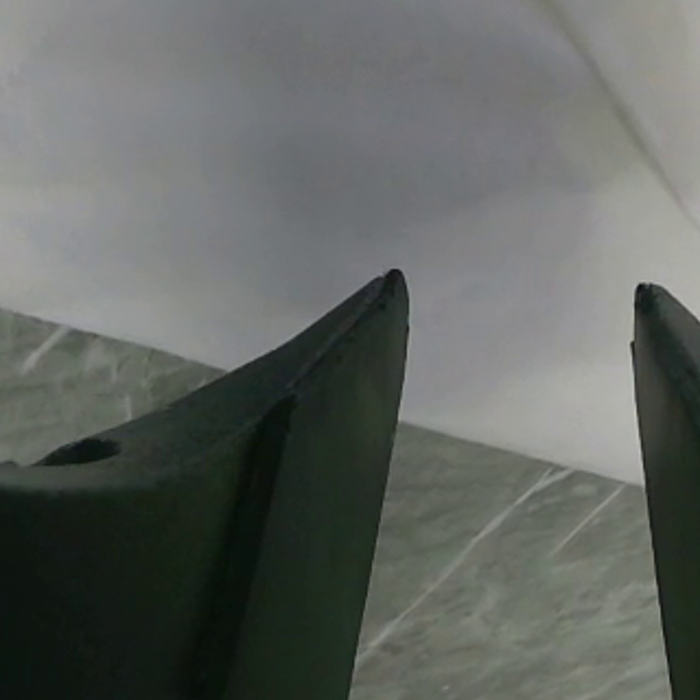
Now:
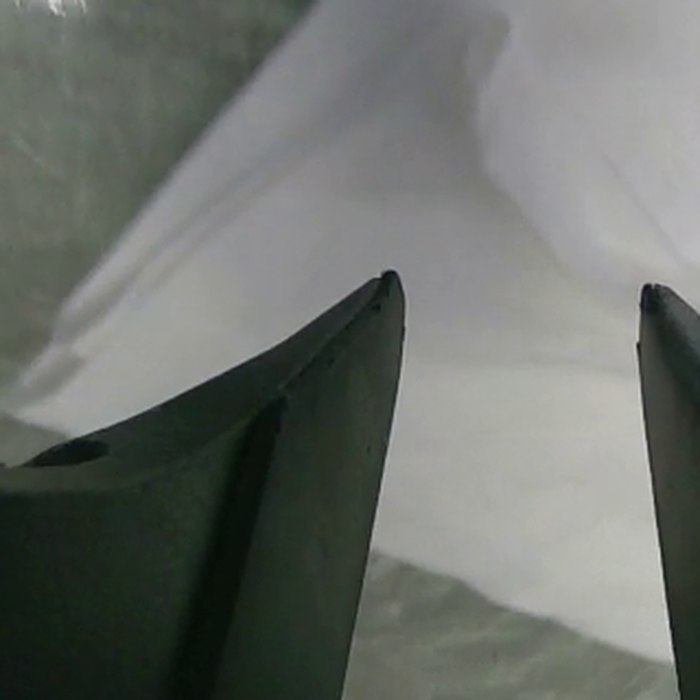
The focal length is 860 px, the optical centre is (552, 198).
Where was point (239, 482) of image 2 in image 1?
on the gripper
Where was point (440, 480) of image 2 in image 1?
hidden
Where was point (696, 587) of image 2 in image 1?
on the gripper
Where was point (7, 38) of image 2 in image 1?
out of view
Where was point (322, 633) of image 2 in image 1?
on the gripper
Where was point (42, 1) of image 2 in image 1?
out of view
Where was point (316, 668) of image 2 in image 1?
on the gripper
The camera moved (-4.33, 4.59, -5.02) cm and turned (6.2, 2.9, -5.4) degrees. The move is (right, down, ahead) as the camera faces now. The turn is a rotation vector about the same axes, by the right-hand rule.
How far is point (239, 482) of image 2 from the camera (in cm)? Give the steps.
Match in image 1: it moves with the camera, so can't triangulate
Depth by eye ≈ 7.5 cm
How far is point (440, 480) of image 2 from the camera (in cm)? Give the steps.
Match in image 1: hidden, so can't triangulate
Depth by eye ≈ 27.5 cm
